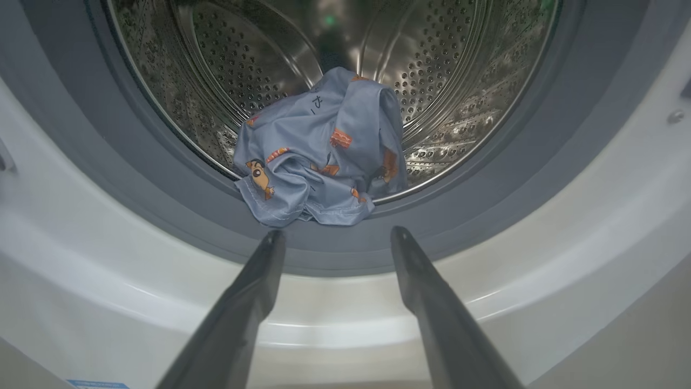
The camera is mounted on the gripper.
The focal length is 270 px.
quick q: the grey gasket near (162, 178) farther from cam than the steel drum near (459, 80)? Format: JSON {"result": false}
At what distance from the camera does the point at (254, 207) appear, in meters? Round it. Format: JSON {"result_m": 0.20}
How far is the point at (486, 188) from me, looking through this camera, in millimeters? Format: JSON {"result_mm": 184}
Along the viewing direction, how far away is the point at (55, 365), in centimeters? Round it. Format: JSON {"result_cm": 24}
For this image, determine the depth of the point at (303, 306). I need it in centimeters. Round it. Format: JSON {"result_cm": 22}
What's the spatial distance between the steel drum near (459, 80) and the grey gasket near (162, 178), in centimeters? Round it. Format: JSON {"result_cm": 49}
